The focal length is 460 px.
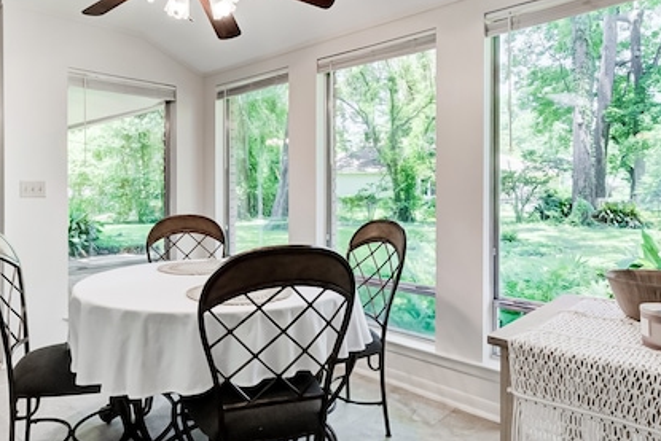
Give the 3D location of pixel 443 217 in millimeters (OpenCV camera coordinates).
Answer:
(621, -25, 2629)

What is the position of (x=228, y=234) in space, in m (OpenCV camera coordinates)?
(-0.92, 0.12, 3.99)

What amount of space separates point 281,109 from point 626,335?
2.74m

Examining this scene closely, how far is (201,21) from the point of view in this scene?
3.17m

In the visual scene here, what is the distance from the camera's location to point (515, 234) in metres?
2.52

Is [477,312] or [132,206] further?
[132,206]

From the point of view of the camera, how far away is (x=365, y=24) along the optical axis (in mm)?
2856

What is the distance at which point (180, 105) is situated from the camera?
12.5 ft

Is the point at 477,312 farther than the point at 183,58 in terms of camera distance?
No

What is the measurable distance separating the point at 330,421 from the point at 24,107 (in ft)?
8.99

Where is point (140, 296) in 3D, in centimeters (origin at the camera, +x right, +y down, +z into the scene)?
(-71, 28, 165)

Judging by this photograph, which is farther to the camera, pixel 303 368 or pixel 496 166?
pixel 496 166

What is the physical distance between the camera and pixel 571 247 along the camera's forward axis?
2.36 m

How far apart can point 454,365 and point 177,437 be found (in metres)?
1.55

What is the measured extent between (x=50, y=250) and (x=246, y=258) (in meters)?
2.42

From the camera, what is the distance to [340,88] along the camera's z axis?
10.4ft

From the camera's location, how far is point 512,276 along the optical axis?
2545 mm

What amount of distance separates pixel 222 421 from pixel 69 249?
243 cm

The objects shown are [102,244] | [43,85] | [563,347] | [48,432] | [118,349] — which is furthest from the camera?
[102,244]

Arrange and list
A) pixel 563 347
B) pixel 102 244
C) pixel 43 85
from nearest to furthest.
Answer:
pixel 563 347, pixel 43 85, pixel 102 244

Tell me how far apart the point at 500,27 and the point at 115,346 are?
91.4 inches

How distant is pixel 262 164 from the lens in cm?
366

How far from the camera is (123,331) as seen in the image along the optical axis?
147 cm
